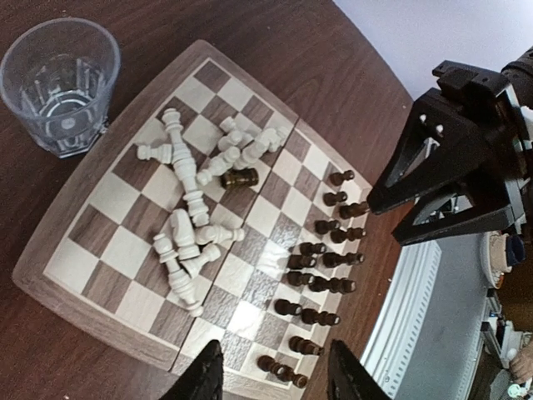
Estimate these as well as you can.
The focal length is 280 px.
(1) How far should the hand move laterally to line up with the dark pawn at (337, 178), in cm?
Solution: Right by 6.9 cm
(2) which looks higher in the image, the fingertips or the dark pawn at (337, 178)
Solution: The dark pawn at (337, 178)
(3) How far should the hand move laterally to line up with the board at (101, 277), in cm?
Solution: Left by 12.9 cm
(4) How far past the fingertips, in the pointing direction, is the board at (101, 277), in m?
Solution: Roughly 0.075 m
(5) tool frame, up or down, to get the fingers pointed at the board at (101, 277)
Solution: Down
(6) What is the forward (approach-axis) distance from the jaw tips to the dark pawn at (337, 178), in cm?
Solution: Roughly 23.9 cm
